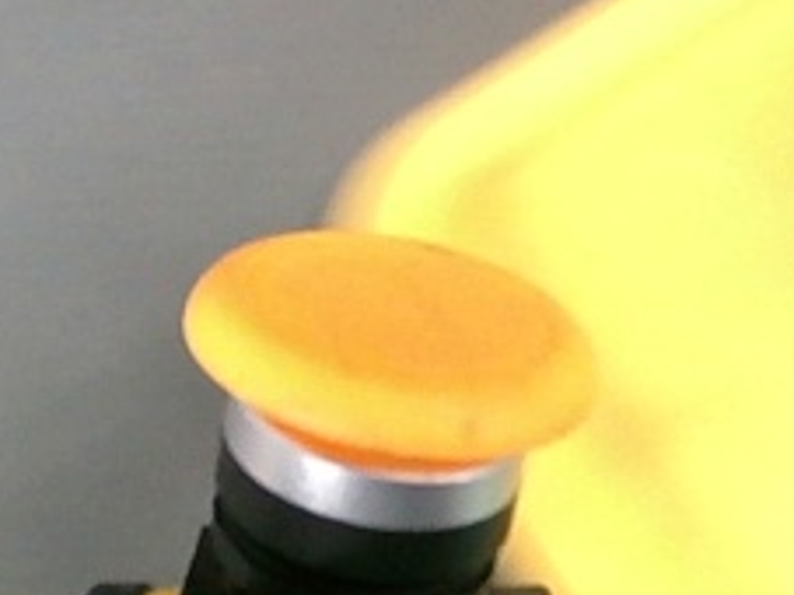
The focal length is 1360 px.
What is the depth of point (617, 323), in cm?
29.6
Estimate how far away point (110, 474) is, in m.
0.314
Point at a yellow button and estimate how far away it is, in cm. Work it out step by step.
Position in the image: (386, 351)
Edges: (188, 322), (592, 384)
Size in pixels = sqrt((592 - 188)^2 + (384 - 322)^2) = 409 px
Actual size: about 3.8 cm
Depth = focal length * actual size / size in pixels = 1360 * 3.8 / 409 = 12.6 cm
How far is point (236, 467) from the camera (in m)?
0.127
